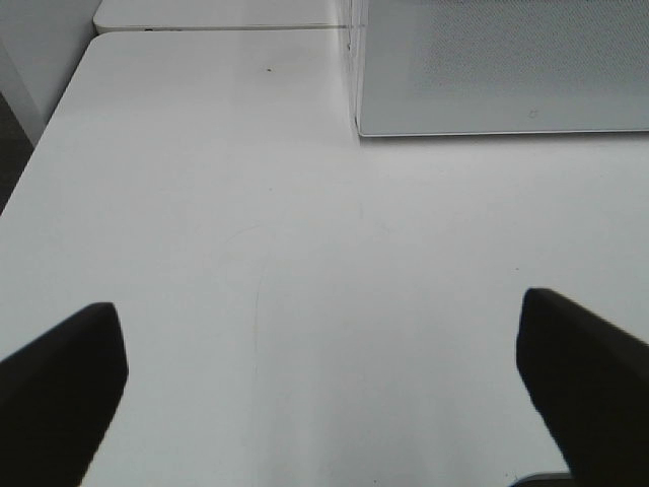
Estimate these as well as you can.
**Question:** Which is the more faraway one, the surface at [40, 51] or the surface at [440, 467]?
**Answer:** the surface at [40, 51]

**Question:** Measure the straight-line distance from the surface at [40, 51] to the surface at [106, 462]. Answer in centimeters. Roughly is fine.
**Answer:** 46 cm

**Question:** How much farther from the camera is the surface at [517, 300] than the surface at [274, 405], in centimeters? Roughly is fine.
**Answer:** 5 cm

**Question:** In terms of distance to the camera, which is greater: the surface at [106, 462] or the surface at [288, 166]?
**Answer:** the surface at [288, 166]

